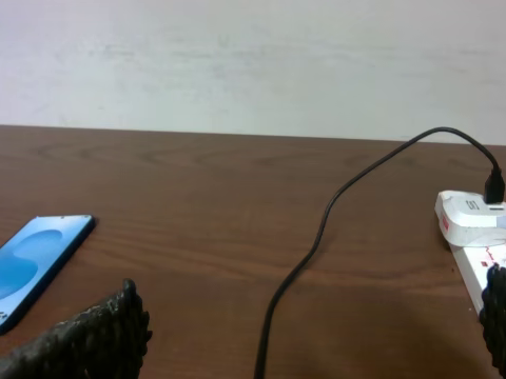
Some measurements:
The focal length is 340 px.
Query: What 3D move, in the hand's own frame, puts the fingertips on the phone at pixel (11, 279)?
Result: Left by 27.4 centimeters, then down by 13.7 centimeters, then forward by 17.7 centimeters
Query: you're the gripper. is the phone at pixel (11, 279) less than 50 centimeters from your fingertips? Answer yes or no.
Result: Yes
